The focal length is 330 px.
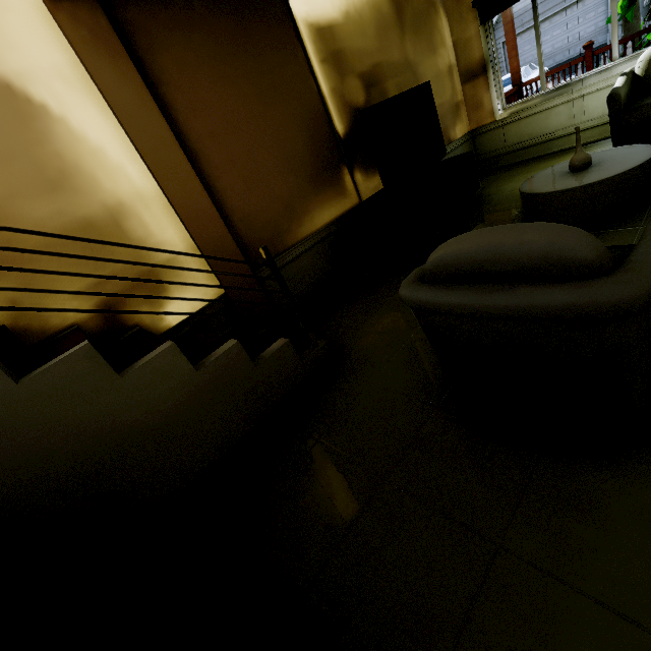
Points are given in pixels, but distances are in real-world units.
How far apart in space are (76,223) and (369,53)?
3629mm

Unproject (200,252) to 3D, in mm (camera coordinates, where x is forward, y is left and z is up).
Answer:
(2721, 1042, 608)

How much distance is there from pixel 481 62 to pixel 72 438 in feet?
20.7

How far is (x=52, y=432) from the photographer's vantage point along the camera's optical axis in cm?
142

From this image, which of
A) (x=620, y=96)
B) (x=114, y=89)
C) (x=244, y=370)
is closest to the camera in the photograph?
(x=244, y=370)

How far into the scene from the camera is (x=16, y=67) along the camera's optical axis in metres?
1.96

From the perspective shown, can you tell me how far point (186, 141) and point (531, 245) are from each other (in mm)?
2664

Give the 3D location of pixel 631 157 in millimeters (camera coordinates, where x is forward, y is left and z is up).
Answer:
(2488, -2337, 1287)

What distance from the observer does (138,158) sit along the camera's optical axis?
240 centimetres

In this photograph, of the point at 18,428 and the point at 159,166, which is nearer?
the point at 18,428

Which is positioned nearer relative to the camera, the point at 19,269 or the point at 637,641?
the point at 637,641

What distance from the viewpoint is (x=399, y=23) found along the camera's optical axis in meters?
4.02

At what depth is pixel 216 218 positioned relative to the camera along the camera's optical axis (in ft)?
8.99

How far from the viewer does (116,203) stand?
7.65 feet

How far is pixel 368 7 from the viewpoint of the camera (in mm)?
3684

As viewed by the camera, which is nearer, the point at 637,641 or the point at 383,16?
the point at 637,641

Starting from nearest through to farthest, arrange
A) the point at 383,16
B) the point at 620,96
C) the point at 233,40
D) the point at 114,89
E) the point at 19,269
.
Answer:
the point at 19,269 < the point at 114,89 < the point at 233,40 < the point at 620,96 < the point at 383,16

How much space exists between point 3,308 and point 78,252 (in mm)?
1066

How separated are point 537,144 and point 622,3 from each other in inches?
78.2

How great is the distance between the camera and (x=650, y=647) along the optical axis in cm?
81

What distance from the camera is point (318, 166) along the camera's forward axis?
3.43 metres

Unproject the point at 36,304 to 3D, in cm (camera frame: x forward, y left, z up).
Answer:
(210, 187, 13)

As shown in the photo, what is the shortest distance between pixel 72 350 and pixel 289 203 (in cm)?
234
